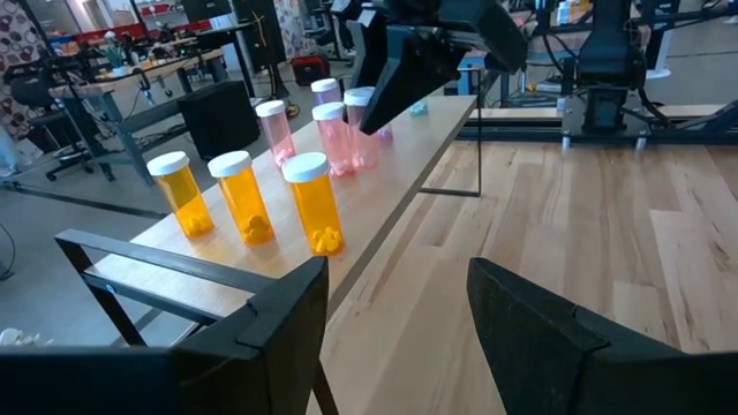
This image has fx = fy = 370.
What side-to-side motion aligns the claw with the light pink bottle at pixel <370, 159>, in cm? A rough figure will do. Left by 1 centimeter
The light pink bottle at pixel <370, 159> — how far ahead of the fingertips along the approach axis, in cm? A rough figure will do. Approx. 24 centimeters
